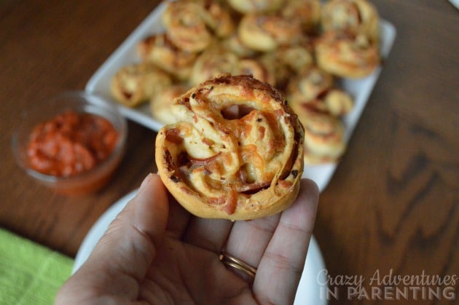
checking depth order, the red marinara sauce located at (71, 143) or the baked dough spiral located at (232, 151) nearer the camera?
Out of the red marinara sauce located at (71, 143) and the baked dough spiral located at (232, 151), closest to the camera is the baked dough spiral.

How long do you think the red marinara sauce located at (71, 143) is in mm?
From one end to the other, the red marinara sauce located at (71, 143) is roughly 66 mm.

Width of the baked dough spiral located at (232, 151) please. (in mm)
The span of the baked dough spiral located at (232, 151) from edge to edge is 75 mm.

